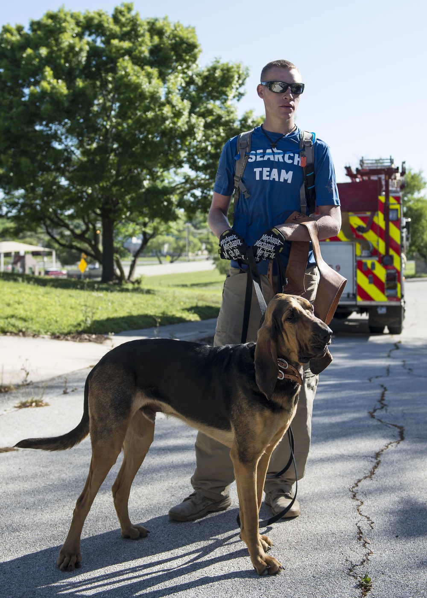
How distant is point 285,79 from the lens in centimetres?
330

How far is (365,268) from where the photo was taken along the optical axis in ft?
39.0

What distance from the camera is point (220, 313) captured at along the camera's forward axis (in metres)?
3.58

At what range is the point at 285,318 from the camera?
261 centimetres

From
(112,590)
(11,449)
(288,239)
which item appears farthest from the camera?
(11,449)

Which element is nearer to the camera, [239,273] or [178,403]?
[178,403]

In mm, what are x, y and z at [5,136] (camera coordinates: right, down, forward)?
(-6593, -5146, 17625)

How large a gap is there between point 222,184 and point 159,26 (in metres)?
18.7

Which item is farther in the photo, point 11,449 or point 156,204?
point 156,204

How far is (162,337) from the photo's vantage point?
10.2 m

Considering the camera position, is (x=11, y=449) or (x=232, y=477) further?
(x=11, y=449)

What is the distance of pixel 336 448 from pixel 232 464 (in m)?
1.78

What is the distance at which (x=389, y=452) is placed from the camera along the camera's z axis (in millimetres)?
4559

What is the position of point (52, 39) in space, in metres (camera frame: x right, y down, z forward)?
(-5.36, -8.62, 18.52)

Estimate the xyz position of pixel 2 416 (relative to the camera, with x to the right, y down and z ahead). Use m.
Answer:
(-2.07, 1.16, 5.47)

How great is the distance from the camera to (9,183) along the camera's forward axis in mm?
18391

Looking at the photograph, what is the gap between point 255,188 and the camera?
3395 millimetres

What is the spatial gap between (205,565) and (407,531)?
46.6 inches

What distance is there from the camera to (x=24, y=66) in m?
17.7

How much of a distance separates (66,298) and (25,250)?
27412 mm

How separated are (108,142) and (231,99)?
5.08 metres

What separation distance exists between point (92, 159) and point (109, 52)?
378 cm

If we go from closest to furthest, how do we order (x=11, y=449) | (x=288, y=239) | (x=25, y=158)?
(x=288, y=239), (x=11, y=449), (x=25, y=158)
